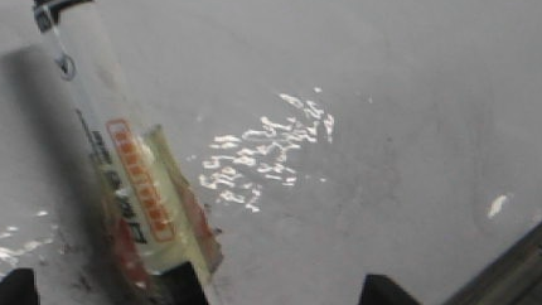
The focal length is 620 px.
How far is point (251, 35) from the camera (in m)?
0.228
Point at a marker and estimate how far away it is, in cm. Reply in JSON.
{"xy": [167, 252], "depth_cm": 14.6}
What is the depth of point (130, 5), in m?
0.201
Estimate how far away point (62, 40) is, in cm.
14.2
